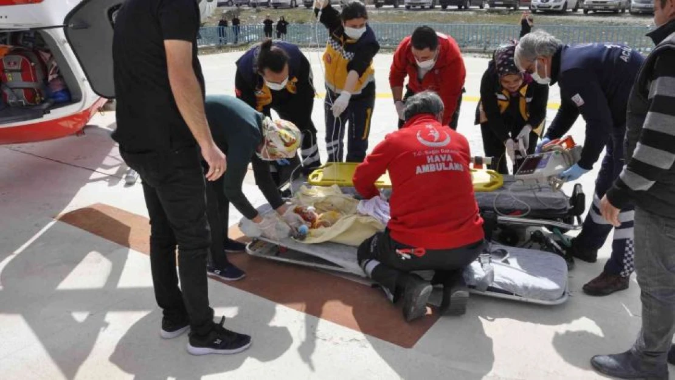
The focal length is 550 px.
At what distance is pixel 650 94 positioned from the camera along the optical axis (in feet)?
7.00

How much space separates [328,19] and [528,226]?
7.99ft

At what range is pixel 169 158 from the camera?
244 cm

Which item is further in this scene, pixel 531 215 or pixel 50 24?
pixel 50 24

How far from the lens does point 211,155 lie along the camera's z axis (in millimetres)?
2393

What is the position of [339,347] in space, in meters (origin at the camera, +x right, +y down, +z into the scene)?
(0.01, 0.81, 2.82)

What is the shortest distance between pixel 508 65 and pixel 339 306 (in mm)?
2038

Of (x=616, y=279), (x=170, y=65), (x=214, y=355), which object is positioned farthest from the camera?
(x=616, y=279)

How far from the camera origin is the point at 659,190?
86.7 inches

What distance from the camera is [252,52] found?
4.20 meters

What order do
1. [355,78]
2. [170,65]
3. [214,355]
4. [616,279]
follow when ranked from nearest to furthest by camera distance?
[170,65] < [214,355] < [616,279] < [355,78]

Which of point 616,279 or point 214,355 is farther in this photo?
point 616,279

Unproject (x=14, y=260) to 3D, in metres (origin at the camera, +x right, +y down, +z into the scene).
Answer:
(-2.24, 0.49, 3.82)

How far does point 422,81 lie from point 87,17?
3.09m

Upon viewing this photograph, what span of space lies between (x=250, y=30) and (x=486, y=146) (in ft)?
49.2

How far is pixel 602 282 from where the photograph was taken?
326 centimetres

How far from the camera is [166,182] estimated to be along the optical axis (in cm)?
247

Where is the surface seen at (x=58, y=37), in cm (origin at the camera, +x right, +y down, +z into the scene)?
(-240, -131, 474)

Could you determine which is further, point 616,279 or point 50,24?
point 50,24

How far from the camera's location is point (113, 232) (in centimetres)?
425

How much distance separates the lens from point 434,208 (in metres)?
2.90

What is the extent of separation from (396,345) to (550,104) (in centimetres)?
646

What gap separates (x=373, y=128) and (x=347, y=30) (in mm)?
2628
